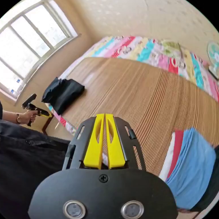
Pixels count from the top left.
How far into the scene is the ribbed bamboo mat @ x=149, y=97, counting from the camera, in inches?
19.9 in.
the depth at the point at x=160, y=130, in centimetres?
40.2 cm.
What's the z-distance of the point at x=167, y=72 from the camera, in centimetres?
55.6 cm.
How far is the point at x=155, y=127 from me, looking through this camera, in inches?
16.5 in.
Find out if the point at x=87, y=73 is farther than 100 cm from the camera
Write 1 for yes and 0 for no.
0
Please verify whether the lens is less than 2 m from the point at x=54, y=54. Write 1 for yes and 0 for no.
1
